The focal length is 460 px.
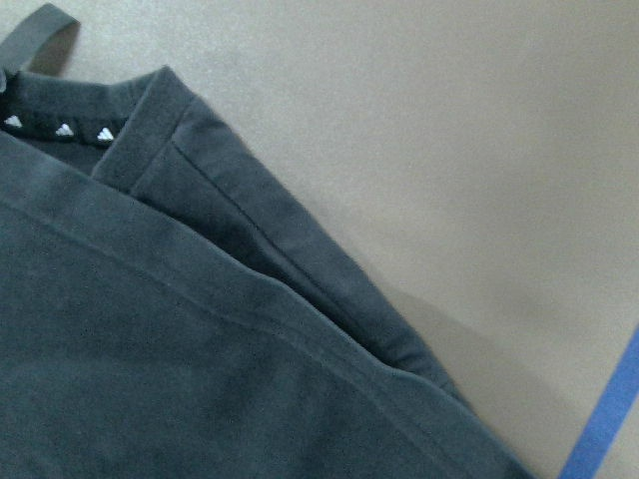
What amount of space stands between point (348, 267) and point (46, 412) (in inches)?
5.16

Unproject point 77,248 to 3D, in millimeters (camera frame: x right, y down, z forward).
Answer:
(-96, 4, 182)

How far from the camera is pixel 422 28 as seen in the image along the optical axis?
17.0cm

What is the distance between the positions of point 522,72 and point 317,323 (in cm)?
11.8

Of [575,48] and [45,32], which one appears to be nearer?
[575,48]

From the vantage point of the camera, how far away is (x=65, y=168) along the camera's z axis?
0.179 metres

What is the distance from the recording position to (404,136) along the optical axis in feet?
0.557

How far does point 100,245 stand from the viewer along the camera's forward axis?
18.0 centimetres

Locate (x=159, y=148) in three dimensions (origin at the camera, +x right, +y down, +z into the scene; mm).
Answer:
(-63, -35, 181)

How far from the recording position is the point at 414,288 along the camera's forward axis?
17.1 centimetres

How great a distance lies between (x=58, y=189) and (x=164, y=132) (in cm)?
4.7

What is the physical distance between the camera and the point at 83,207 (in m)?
0.179

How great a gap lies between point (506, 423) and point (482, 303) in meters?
0.046

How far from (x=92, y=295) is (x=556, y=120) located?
0.185m

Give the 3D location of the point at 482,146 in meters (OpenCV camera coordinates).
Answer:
(0.058, -0.033, 0.167)

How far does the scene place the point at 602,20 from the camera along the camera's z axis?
16.5 cm

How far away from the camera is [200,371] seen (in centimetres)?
17.7

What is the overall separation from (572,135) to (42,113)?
203 mm

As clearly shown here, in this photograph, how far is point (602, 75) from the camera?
0.163 metres
